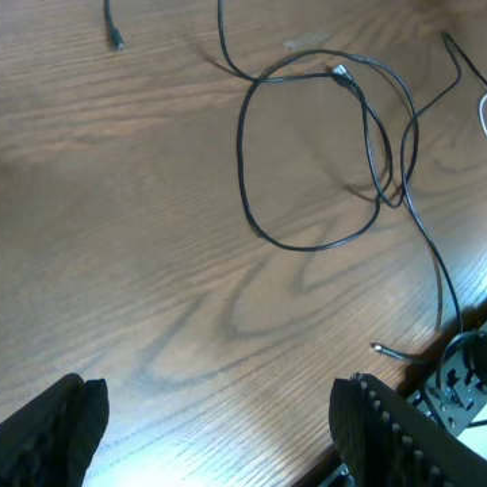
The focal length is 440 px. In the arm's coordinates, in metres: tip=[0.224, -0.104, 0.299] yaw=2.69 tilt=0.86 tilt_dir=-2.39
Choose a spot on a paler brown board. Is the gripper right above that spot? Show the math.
Paler brown board: at (23, 249)
Where the gripper would land: (76, 394)
Gap right in the image: about -0.059 m
Gap up in the image: about 0.118 m
Image right, in the arm's axes = (cos(yaw), sin(yaw)) = (cos(2.69), sin(2.69)) = (-0.900, 0.436)
Image up, in the arm's axes = (-sin(yaw), cos(yaw)) = (-0.436, -0.900)
Move = gap right * image right + gap up * image up = -0.059 * (-0.900, 0.436) + 0.118 * (-0.436, -0.900) = (0.002, -0.132) m
Goal = tip + move = (0.224, -0.104) + (0.002, -0.132) = (0.226, -0.236) m
Length of the move = sqrt(0.002^2 + (-0.132)^2) = 0.132 m
Lined up (within 0.02 m)? 0.132 >= 0.02, so no
